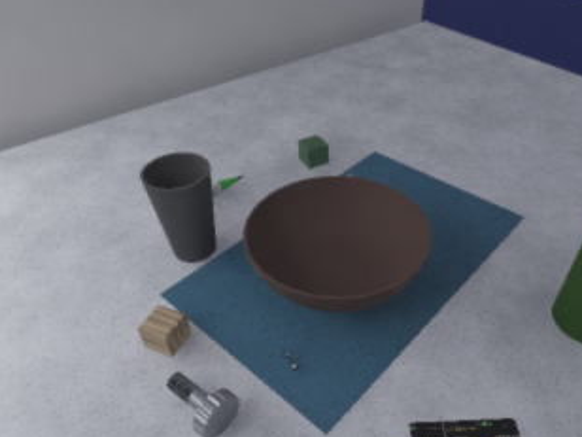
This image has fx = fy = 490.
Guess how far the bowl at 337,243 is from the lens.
That's 0.534 meters.
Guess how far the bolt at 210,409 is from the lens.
That's 0.355 meters.
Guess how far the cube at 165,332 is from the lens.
That's 0.423 meters.
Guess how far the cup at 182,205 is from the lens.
That's 0.472 meters.
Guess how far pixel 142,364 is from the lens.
That's 0.434 meters.
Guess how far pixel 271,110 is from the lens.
That's 0.797 meters.
